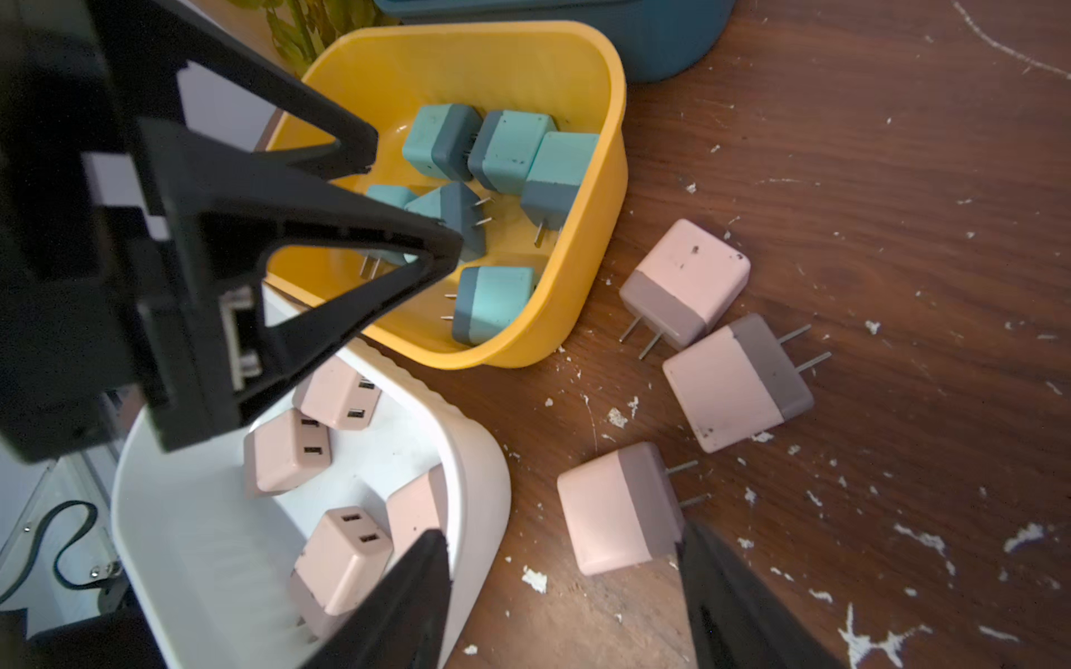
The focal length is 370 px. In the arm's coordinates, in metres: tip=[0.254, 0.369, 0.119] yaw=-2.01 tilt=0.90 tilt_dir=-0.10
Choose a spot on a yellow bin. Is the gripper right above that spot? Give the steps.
Yellow bin: pixel (541, 66)
Spot straight below the gripper: (620, 527)
Gap right in the image ~ -0.022 m
Gap up in the image ~ 0.214 m
Image right, in the arm's axes = (cos(yaw), sin(yaw)) = (cos(-2.01), sin(-2.01)) = (-0.425, -0.905)
Image up, in the arm's axes = (-sin(yaw), cos(yaw)) = (0.905, -0.425)
Move = gap right * image right + gap up * image up = -0.022 * (-0.425, -0.905) + 0.214 * (0.905, -0.425) = (0.203, -0.071) m
New position = tip + move = (0.254, 0.369) + (0.203, -0.071) = (0.457, 0.298) m
Length of the move = sqrt(0.203**2 + (-0.071)**2) = 0.215 m
Lined up (within 0.02 m)? 0.215 >= 0.02, so no
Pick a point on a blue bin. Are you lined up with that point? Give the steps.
Blue bin: pixel (664, 33)
Spot straight below the gripper: (620, 527)
Gap right in the image ~ 0.042 m
Gap up in the image ~ 0.224 m
Image right, in the arm's axes = (cos(yaw), sin(yaw)) = (cos(-2.01), sin(-2.01)) = (-0.425, -0.905)
Image up, in the arm's axes = (-sin(yaw), cos(yaw)) = (0.905, -0.425)
Move = gap right * image right + gap up * image up = 0.042 * (-0.425, -0.905) + 0.224 * (0.905, -0.425) = (0.185, -0.133) m
New position = tip + move = (0.254, 0.369) + (0.185, -0.133) = (0.439, 0.236) m
Length of the move = sqrt(0.185**2 + (-0.133)**2) = 0.228 m
Lined up (within 0.02 m)? 0.228 >= 0.02, so no
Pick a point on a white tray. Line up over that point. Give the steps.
White tray: pixel (210, 547)
Spot straight below the gripper: (620, 527)
Gap right in the image ~ -0.256 m
Gap up in the image ~ -0.021 m
Image right, in the arm's axes = (cos(yaw), sin(yaw)) = (cos(-2.01), sin(-2.01)) = (-0.425, -0.905)
Image up, in the arm's axes = (-sin(yaw), cos(yaw)) = (0.905, -0.425)
Move = gap right * image right + gap up * image up = -0.256 * (-0.425, -0.905) + (-0.021) * (0.905, -0.425) = (0.090, 0.241) m
New position = tip + move = (0.254, 0.369) + (0.090, 0.241) = (0.344, 0.610) m
Length of the move = sqrt(0.090**2 + 0.241**2) = 0.257 m
Lined up before the move (within 0.02 m)? 0.257 >= 0.02, so no
